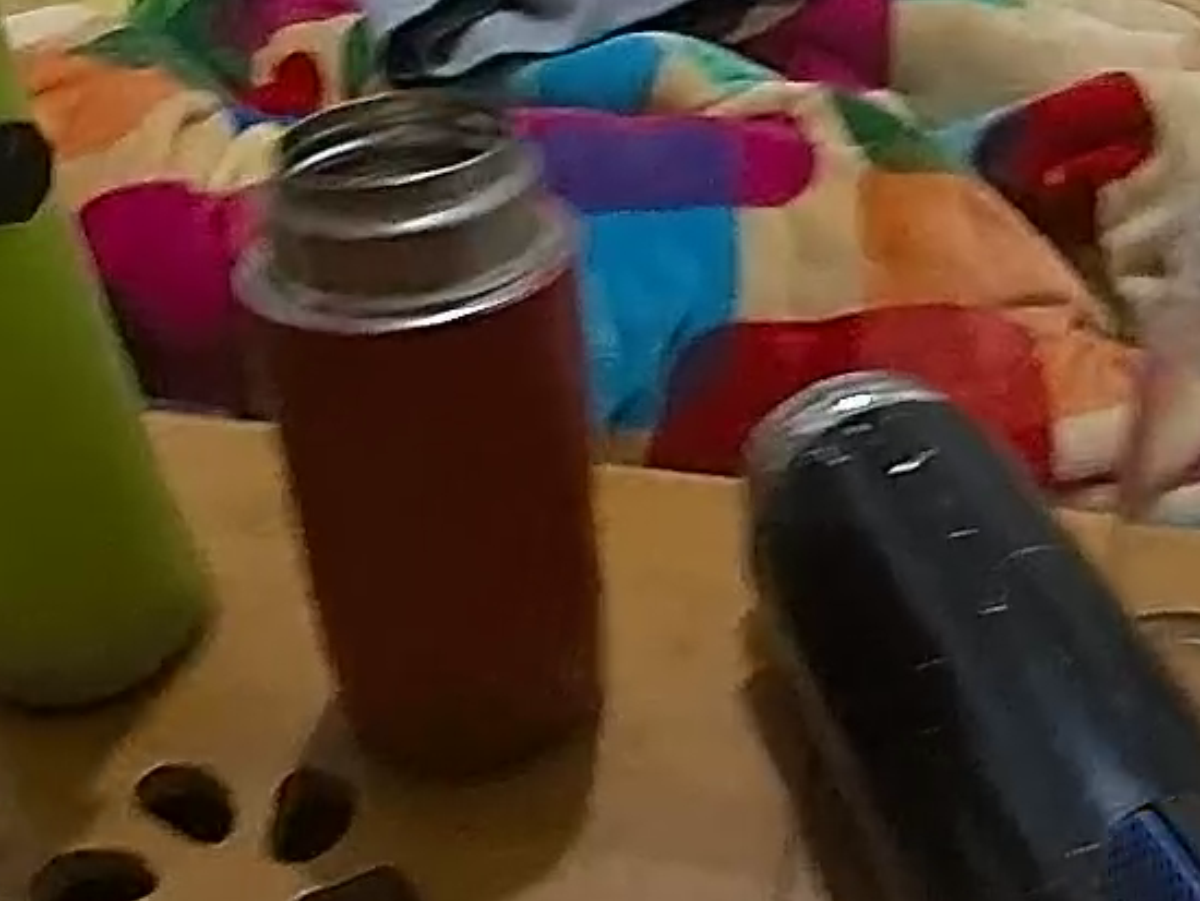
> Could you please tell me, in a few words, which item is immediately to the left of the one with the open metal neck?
The green container
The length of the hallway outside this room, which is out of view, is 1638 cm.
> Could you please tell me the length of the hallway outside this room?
The hallway is 1638 cm long.
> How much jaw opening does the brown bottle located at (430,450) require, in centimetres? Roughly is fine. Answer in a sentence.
In reality, the brown bottle located at (430,450) is 6 centimetres wide.
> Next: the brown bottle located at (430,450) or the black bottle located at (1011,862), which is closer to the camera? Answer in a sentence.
Looking at the brown bottle located at (430,450) and the black bottle located at (1011,862), the camera sits closer to the black bottle.
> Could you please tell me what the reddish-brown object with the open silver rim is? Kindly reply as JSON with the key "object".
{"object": "bottle"}
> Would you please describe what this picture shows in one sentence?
A green container, an open reddish-brown bottle and a dark cylindrical object are on or above a wooden surface with cut-out holes, with a colourful patterned blanket behind them.
